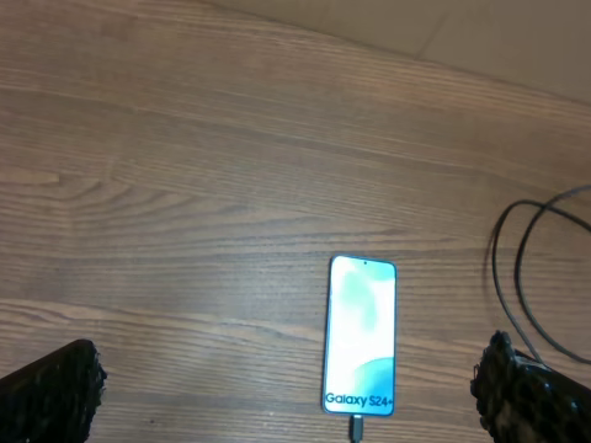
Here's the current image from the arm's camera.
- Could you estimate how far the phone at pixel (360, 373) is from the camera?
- 40.6 centimetres.
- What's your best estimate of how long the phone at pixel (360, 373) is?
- I'd put the phone at pixel (360, 373) at 15.9 centimetres.
